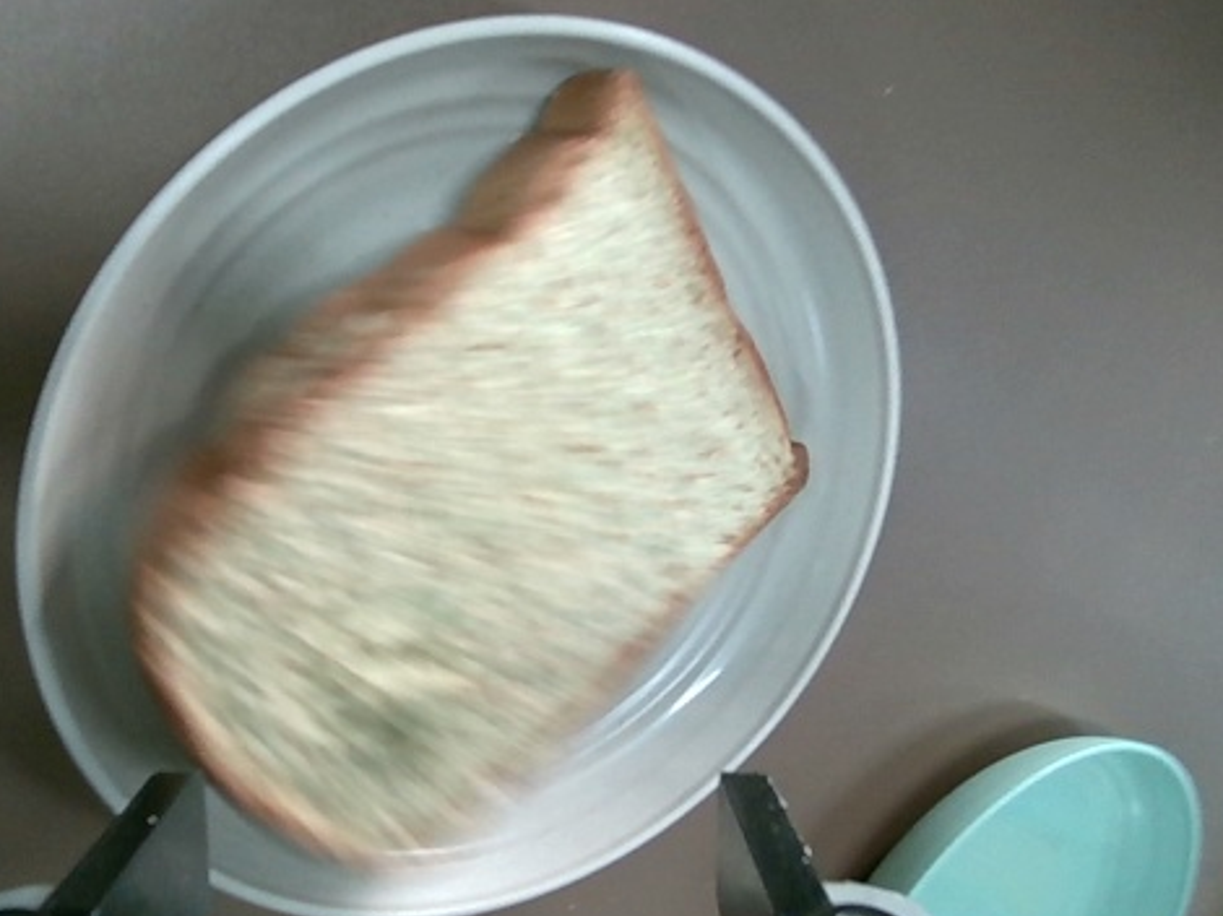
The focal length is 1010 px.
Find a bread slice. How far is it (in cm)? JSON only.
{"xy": [498, 461], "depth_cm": 18.4}
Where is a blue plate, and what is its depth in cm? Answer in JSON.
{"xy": [1070, 841], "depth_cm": 41.3}
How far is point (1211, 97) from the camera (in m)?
0.323
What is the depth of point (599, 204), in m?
0.182
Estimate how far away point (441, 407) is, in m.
0.177
